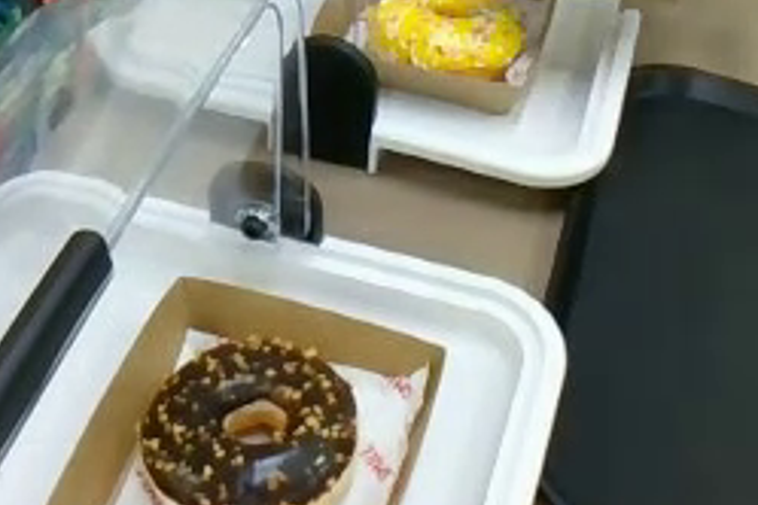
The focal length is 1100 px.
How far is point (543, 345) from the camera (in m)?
0.505
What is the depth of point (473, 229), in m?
0.581
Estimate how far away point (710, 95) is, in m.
0.655
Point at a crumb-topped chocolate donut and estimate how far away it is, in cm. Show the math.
Pixel: (254, 424)
Opposite edges: (141, 438), (354, 438)
Span in pixels = 354 - 141 = 213 px
Physical span ≈ 9.1 cm
Depth = focal length · physical span / span in pixels = 1100 · 9.1 / 213 = 47.0 cm
